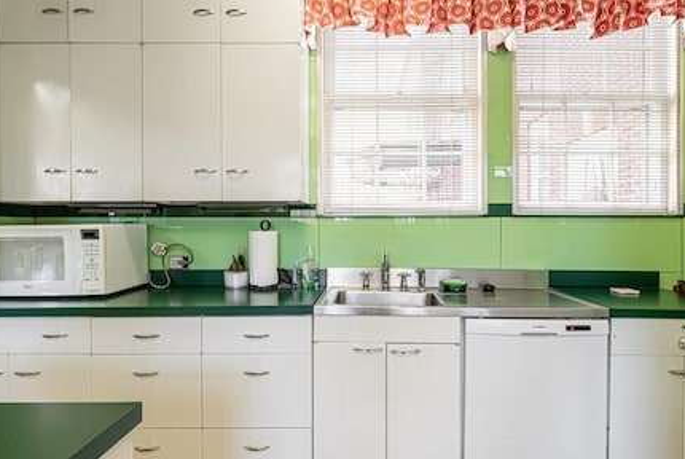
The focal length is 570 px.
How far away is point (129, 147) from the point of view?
2.85 m

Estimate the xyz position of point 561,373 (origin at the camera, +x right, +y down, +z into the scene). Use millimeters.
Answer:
(943, 620, 2396)

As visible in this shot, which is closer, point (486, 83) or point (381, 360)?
point (381, 360)

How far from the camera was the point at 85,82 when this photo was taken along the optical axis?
285cm

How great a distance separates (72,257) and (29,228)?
0.25 meters

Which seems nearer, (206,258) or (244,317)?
(244,317)

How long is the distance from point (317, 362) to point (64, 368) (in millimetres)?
1071

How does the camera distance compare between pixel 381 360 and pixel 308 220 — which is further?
pixel 308 220

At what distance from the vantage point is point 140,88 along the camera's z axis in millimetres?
2832

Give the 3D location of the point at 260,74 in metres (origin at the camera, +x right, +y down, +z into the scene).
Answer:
(-0.39, -0.75, 2.80)

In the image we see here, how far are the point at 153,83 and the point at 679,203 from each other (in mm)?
2839

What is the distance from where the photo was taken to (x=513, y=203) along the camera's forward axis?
3112 mm

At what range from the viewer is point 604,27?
287 cm

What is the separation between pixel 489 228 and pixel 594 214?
585 mm

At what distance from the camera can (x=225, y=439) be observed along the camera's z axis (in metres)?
2.48

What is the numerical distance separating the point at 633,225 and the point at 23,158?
3.18 metres

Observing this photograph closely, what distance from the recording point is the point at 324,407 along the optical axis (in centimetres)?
246

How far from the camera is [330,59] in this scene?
320 cm

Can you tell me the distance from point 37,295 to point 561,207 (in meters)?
2.68

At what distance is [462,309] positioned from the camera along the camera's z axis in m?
2.45

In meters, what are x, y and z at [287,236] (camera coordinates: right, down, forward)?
(-0.30, 0.04, 3.19)
